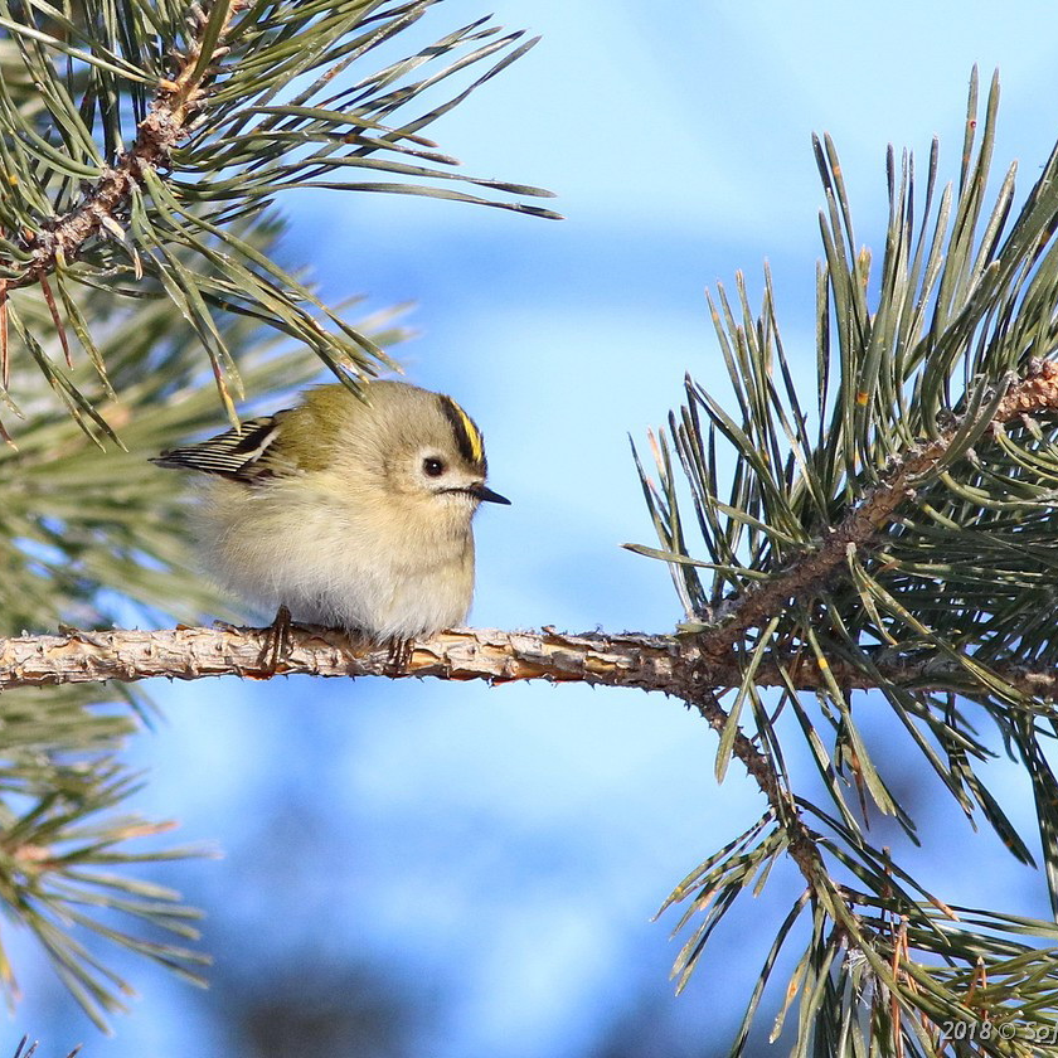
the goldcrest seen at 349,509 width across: 47 mm
